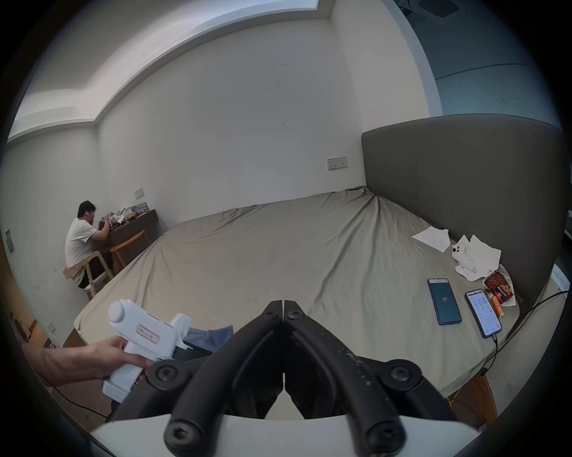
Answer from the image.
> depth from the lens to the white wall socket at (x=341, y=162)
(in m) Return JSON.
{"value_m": 1.365}
